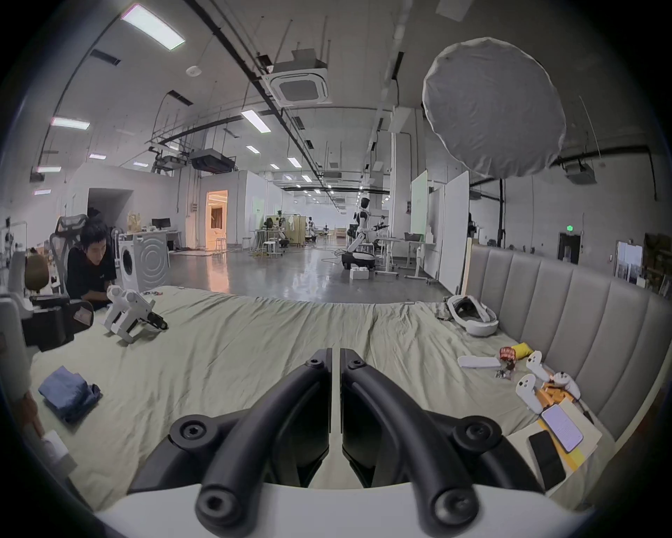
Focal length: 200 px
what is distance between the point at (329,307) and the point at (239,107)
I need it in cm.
569.8 centimeters
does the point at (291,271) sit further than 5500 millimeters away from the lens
no
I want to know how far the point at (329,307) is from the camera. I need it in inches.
37.4 inches
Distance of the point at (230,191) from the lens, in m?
6.280 meters
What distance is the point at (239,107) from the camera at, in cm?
363.7 centimeters
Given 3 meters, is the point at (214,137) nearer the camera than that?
no
